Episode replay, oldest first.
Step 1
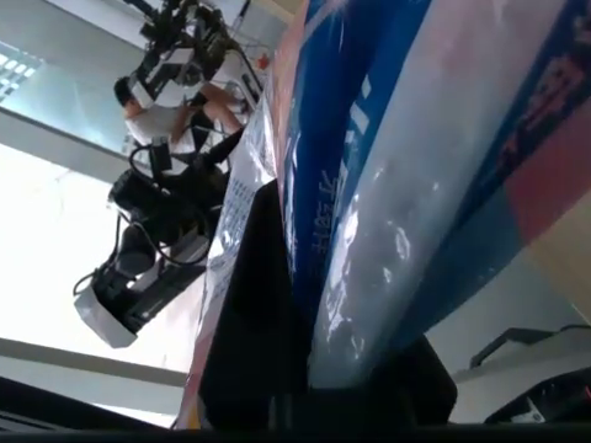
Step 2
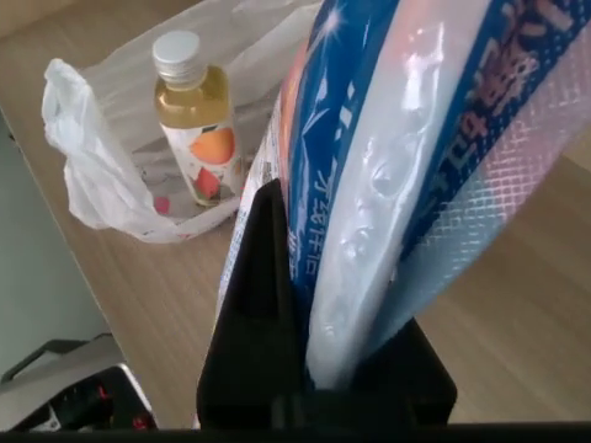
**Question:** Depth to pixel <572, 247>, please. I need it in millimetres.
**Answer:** 452 millimetres

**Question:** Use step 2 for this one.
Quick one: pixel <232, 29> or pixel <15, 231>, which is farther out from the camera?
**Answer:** Pixel <15, 231>

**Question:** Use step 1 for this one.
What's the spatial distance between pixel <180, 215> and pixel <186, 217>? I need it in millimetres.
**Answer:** 10 millimetres

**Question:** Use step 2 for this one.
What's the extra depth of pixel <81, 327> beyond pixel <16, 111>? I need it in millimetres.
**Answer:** 599 millimetres

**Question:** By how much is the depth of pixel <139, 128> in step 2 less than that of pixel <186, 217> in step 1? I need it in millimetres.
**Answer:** 153 millimetres

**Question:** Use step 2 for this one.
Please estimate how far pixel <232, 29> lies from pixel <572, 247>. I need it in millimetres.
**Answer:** 454 millimetres

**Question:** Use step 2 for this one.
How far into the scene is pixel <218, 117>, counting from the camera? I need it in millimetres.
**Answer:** 342 millimetres

